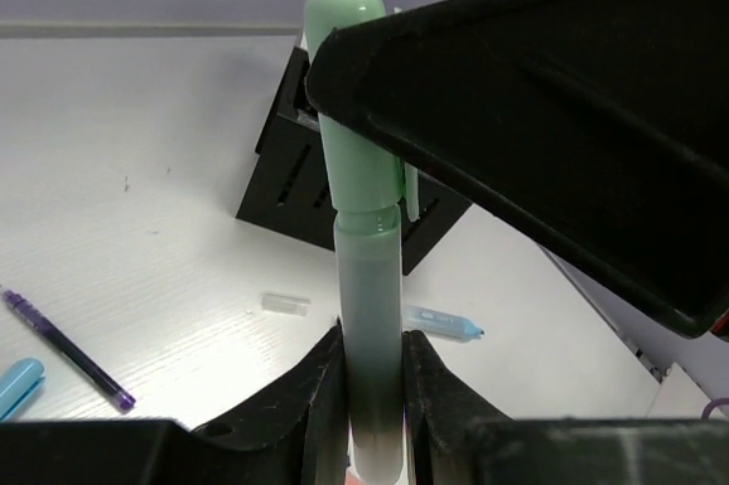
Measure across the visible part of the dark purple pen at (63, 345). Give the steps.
Physical span ≈ 11.9 cm
Endpoints: (3, 290), (132, 408)
Apparent span = √((132 - 3)² + (408 - 290)²) = 175 px
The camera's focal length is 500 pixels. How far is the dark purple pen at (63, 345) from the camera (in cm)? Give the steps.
Depth = focal length · physical span / apparent span = 500 · 11.9 / 175 = 34.0 cm
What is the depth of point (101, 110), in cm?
45.8
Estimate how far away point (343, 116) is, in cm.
8.4
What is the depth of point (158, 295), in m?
0.388
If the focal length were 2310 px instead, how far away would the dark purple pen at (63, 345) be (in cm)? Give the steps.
Depth = focal length · physical span / apparent span = 2310 · 11.9 / 175 = 157.1 cm
